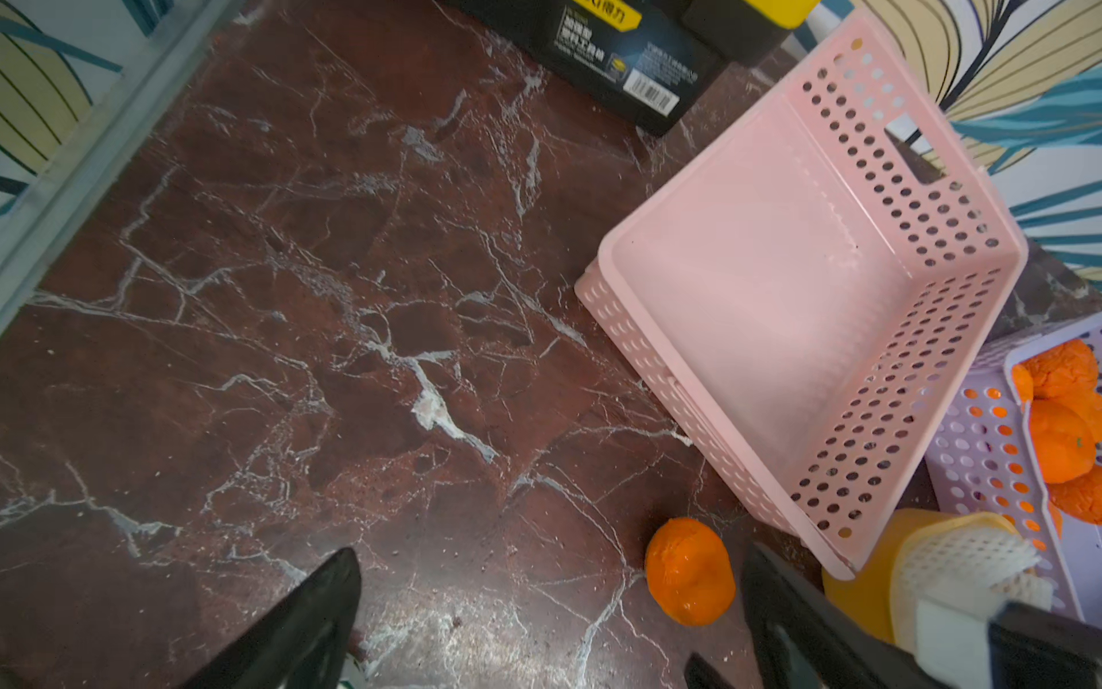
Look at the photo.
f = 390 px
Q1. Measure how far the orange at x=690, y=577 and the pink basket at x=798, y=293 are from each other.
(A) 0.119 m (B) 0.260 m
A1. (B)

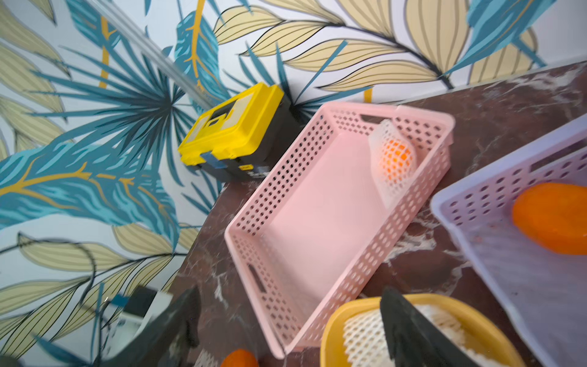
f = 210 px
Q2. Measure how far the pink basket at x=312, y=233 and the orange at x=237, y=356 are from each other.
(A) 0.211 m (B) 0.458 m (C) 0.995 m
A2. (A)

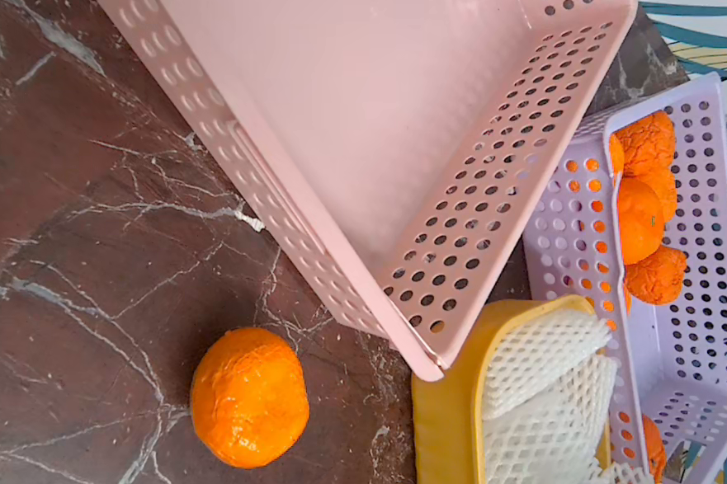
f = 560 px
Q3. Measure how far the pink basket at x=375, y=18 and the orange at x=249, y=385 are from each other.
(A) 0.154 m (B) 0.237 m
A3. (B)

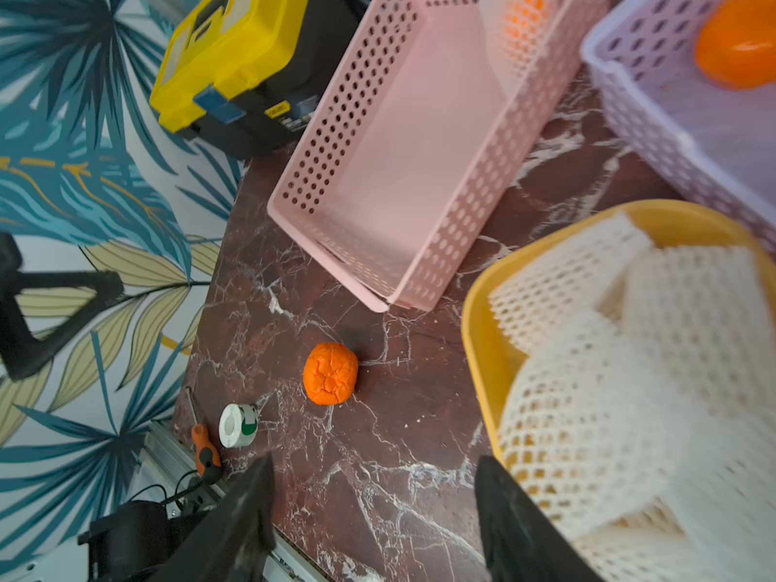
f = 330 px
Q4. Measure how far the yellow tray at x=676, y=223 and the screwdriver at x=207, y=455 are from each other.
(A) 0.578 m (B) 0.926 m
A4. (A)

